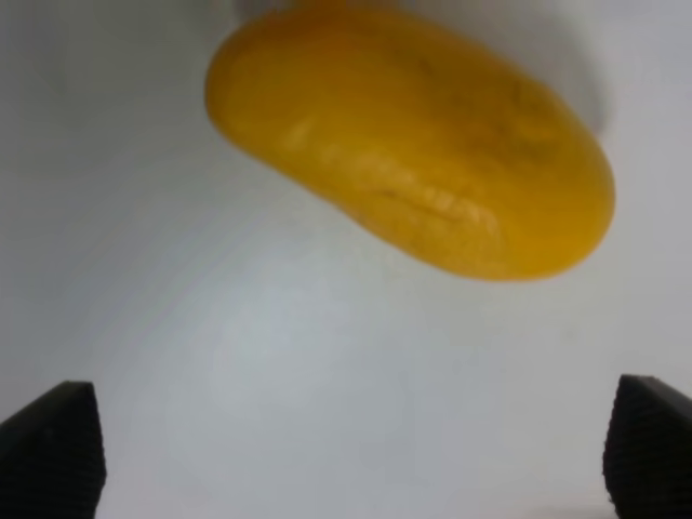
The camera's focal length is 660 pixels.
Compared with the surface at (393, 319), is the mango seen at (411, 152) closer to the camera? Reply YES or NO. YES
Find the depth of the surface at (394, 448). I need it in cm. 26.1 cm
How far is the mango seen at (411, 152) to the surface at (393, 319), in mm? 85 mm
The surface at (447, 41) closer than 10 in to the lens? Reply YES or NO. YES
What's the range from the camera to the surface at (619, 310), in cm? 23.7 cm
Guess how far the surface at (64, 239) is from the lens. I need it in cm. 22.4 cm
